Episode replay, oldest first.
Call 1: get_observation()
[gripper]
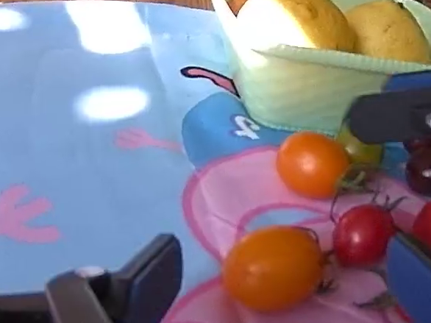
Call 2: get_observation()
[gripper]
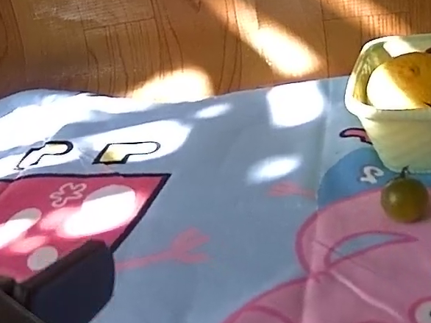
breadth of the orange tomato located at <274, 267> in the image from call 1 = 1.5 in
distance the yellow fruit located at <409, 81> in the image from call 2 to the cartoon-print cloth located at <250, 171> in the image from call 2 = 5.1 in
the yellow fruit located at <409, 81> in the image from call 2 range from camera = 14.4 in
